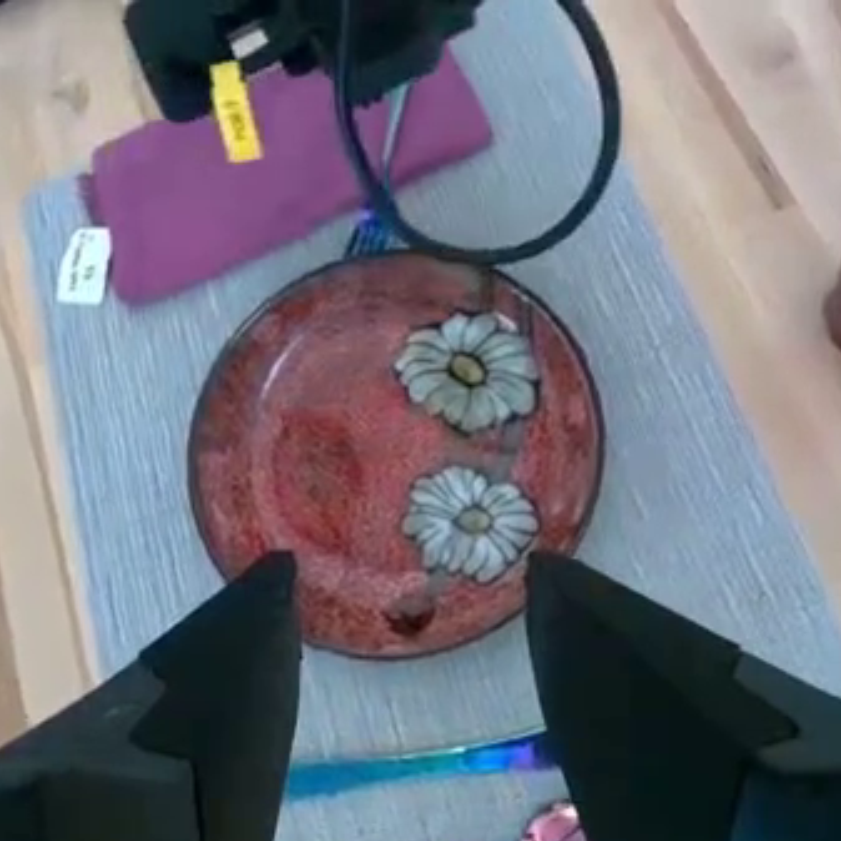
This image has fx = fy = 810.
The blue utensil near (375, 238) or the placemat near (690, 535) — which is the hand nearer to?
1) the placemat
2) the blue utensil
1) the placemat

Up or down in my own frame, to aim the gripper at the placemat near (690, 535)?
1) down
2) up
1) down

